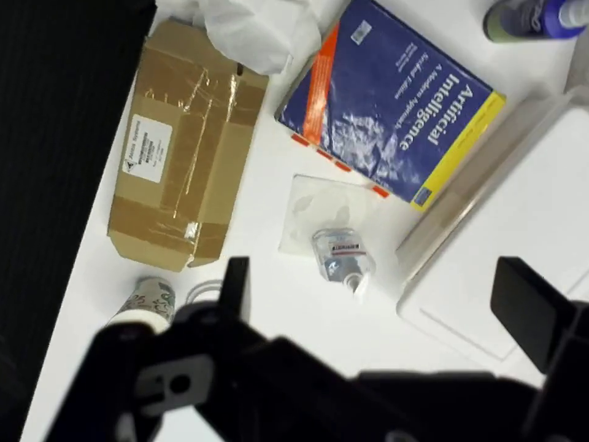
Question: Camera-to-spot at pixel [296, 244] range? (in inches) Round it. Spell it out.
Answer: Twenty-seven inches

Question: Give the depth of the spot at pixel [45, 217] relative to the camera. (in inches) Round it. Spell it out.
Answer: Fifty-six inches

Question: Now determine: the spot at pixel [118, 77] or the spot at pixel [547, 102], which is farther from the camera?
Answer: The spot at pixel [118, 77]

